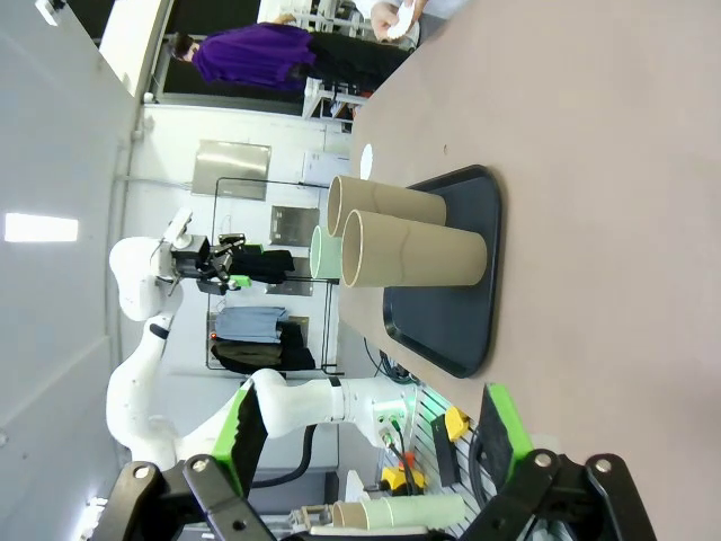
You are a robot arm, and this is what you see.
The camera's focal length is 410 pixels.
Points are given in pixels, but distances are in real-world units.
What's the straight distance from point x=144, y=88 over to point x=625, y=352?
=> approx. 4.90 m
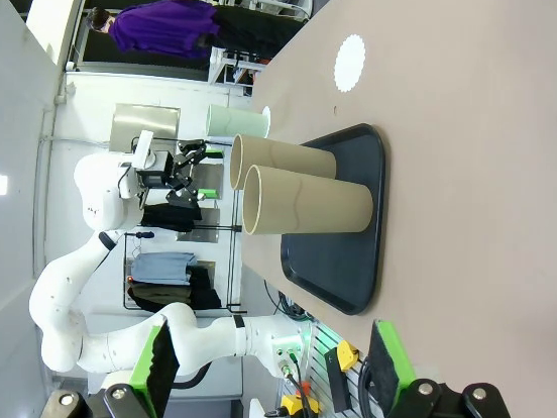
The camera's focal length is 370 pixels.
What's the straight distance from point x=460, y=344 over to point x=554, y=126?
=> approx. 0.21 m
